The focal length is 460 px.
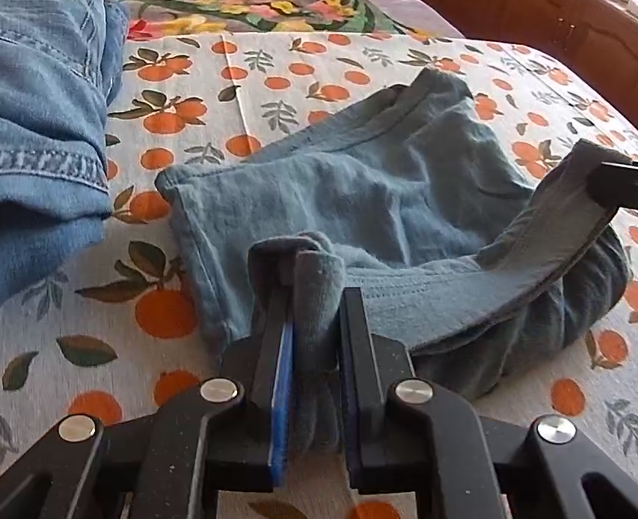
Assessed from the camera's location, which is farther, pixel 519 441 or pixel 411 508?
pixel 411 508

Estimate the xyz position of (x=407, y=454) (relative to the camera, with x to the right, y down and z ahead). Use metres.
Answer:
(0.015, 0.033, 0.072)

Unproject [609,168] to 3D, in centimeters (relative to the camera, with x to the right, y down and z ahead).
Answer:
(13.0, -3.6, 17.5)

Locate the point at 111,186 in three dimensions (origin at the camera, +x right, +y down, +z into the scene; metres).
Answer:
(-0.112, -0.036, 0.229)

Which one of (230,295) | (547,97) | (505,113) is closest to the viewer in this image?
(230,295)

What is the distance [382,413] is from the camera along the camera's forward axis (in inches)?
3.16

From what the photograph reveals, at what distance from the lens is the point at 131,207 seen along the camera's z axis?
223 millimetres

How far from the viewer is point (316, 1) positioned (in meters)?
1.149

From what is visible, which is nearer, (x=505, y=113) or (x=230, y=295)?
(x=230, y=295)

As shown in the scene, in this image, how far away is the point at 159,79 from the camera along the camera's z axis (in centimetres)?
30.3

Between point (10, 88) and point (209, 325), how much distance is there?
11.9 cm

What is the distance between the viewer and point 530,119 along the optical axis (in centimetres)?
35.2

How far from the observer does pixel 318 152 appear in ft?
0.803

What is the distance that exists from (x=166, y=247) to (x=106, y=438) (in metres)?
0.149

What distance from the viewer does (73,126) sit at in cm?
14.9

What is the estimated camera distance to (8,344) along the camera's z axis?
0.162 meters

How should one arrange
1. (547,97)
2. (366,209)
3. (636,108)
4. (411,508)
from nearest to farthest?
(411,508)
(366,209)
(547,97)
(636,108)

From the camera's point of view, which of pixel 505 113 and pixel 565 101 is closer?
pixel 505 113

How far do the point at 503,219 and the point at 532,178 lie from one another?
8.4cm

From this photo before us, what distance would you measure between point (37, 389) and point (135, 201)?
0.110 m

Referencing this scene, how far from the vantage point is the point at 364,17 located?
1.132 meters

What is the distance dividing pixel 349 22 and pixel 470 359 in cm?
113.4

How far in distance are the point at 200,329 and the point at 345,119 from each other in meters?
0.172
